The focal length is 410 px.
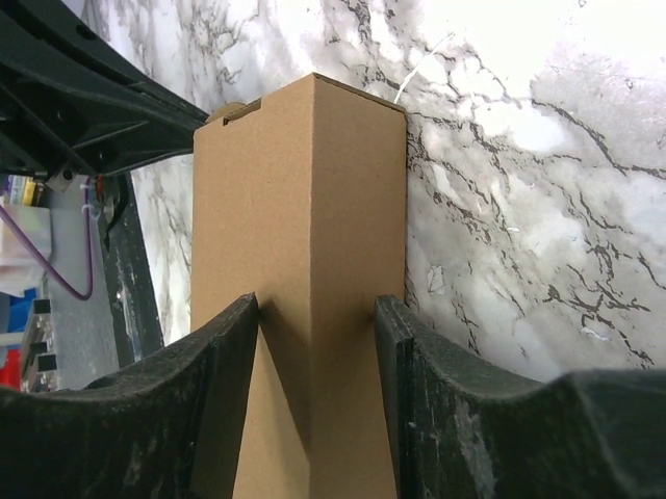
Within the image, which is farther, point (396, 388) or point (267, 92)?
point (267, 92)

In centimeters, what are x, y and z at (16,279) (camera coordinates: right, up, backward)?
(-62.5, -5.4, -79.3)

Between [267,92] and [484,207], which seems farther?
[267,92]

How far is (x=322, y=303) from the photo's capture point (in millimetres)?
135

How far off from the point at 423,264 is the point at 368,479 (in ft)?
0.268

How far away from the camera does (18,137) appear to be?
0.211 metres

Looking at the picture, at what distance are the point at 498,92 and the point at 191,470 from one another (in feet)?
0.469

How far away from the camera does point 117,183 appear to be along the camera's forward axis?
0.451m

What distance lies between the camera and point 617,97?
11.5 centimetres

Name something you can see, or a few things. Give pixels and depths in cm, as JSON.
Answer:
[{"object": "box", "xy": [302, 177], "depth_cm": 13.6}]

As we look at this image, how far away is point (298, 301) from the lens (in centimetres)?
13.7

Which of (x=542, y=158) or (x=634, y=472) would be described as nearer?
(x=634, y=472)

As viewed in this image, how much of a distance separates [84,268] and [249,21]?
18.38 inches

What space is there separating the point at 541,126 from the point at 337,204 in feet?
0.230

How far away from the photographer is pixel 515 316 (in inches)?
5.32

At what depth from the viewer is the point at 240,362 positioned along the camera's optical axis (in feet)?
0.382

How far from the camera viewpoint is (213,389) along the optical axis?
9.0 cm

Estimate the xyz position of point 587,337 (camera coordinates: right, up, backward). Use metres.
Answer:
(0.075, -0.025, -0.120)
